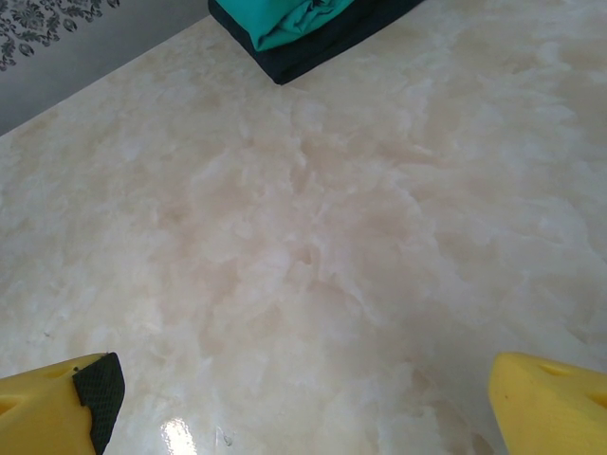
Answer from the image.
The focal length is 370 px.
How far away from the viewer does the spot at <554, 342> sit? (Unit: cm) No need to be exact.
17 centimetres.
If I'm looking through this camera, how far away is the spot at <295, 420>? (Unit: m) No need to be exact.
0.19 metres.
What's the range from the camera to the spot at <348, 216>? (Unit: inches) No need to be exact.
10 inches.
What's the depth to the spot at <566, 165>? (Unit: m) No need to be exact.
0.22 metres.
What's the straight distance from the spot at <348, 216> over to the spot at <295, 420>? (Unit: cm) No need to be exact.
12 centimetres.
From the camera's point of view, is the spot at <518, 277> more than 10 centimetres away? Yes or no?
Yes.
